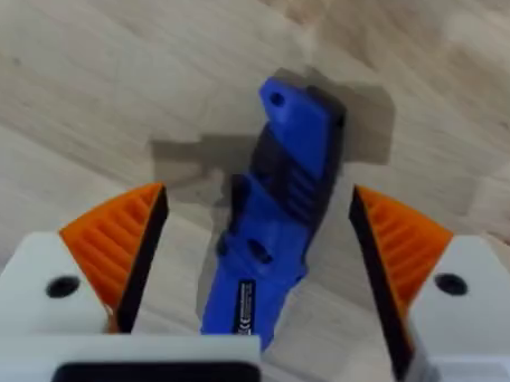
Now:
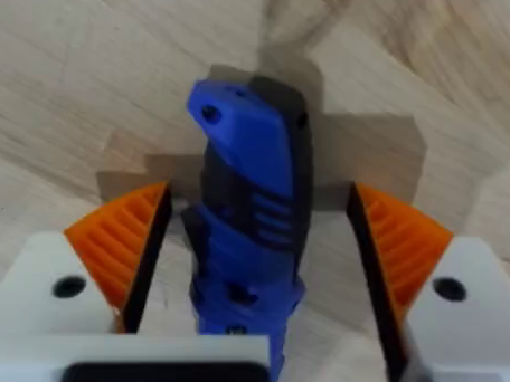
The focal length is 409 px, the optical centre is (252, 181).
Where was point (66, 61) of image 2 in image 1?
[116, 83]
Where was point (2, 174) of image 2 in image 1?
[70, 173]
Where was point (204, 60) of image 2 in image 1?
[214, 74]
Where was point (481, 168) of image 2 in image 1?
[449, 148]
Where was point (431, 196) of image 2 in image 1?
[410, 175]
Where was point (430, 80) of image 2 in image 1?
[391, 77]
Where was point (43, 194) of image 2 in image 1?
[99, 188]
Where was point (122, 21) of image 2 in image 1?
[154, 50]
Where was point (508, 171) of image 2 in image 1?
[473, 150]
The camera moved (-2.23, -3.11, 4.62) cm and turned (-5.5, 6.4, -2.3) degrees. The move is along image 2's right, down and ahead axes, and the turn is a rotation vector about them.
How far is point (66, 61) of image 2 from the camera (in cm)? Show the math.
Same point in image 1: (116, 83)
Lens distortion: small
Without the rotation = (116, 83) rotated by (5.5, -6.4, 2.3) degrees = (63, 28)
Disparity in y = 28 − 61 = -33 px
Pixels from centre = 28 − 181 = -153 px
Depth = (focal length × move down − pixels from centre × move ahead) ÷ disparity = (409 × (-3.11) − (-153) × 4.62) ÷ (-33) = (-1271.99 − (-706.86)) ÷ (-33) = -565.13 ÷ (-33) = 17.1 cm
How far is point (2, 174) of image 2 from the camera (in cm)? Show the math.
Same point in image 1: (70, 173)
Lens distortion: small
Without the rotation = (70, 173) rotated by (5.5, -6.4, 2.3) degrees = (12, 123)
Disparity in y = 123 − 174 = -51 px
Pixels from centre = 123 − 181 = -58 px
Depth = (focal length × move down − pixels from centre × move ahead) ÷ disparity = (409 × (-3.11) − (-58) × 4.62) ÷ (-51) = (-1271.99 − (-267.96)) ÷ (-51) = -1004.03 ÷ (-51) = 19.7 cm
